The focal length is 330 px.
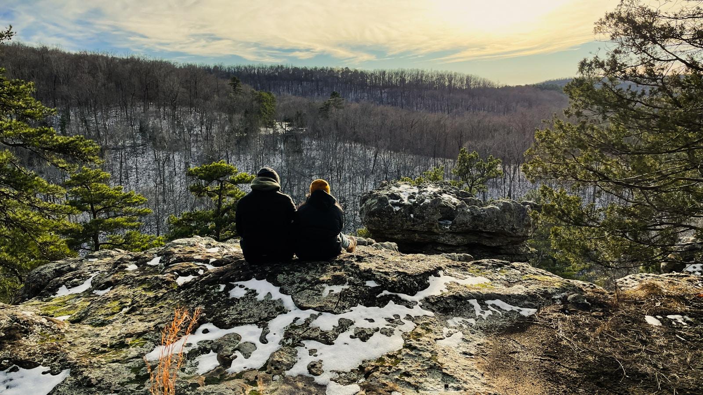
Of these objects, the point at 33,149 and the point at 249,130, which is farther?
the point at 249,130

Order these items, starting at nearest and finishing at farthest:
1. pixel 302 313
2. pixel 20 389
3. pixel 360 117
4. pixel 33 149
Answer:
1. pixel 20 389
2. pixel 302 313
3. pixel 33 149
4. pixel 360 117

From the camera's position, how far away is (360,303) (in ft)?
13.3

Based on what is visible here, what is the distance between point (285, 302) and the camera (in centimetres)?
401

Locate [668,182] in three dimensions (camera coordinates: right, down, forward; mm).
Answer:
(5128, -238, 5316)

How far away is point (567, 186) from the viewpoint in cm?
898

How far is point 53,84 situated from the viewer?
53.3 meters

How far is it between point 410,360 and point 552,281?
3243mm

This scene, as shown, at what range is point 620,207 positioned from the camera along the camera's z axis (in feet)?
20.4

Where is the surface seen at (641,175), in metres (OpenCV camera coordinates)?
(4.42, -0.33, 5.00)

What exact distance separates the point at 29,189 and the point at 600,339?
39.7 feet

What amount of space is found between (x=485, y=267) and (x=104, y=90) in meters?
69.6

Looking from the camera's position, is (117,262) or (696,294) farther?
(117,262)

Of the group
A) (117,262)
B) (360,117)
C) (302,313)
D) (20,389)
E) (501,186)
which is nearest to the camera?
(20,389)

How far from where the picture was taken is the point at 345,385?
2.82 m

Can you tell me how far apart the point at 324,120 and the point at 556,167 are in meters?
58.4

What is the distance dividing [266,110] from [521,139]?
44.3 meters

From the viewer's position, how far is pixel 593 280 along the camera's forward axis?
811 inches

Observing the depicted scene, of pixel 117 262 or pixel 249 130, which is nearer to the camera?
pixel 117 262

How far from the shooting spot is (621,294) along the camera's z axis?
4.40 metres

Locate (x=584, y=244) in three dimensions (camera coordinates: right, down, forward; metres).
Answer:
(4.44, 0.90, 6.27)

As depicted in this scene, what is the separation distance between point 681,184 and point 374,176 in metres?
48.6

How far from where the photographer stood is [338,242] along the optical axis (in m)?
5.14
